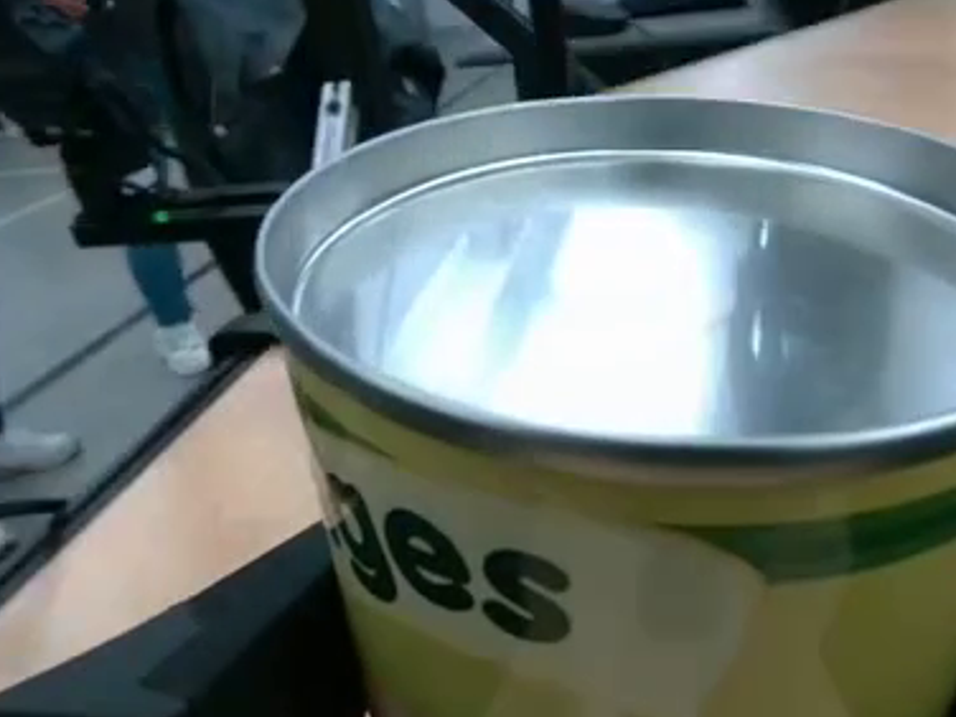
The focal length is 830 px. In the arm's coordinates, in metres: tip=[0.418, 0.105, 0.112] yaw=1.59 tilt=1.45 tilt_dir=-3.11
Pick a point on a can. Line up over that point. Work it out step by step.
Can: pixel (809, 283)
Going straight down, the gripper lands at: (648, 526)
Error right in the picture: about 0.018 m
Error up in the picture: about -0.007 m (as if seen from straight overhead; perspective puts the point's pixel above the landing spot)
Picture right, in the arm's axes = (cos(yaw), sin(yaw)) = (cos(1.59), sin(1.59)) = (-0.019, 1.000)
Picture up, in the arm's axes = (-sin(yaw), cos(yaw)) = (-1.000, -0.019)
Move = error right * picture right + error up * picture up = 0.018 * (-0.019, 1.000) + (-0.007) * (-1.000, -0.019) = (0.007, 0.018) m
Goal = tip + move = (0.418, 0.105) + (0.007, 0.018) = (0.425, 0.123) m
Distance to move = sqrt(0.007^2 + 0.018^2) = 0.019 m
Lined up already (within 0.02 m)? 0.019 < 0.02, so yes
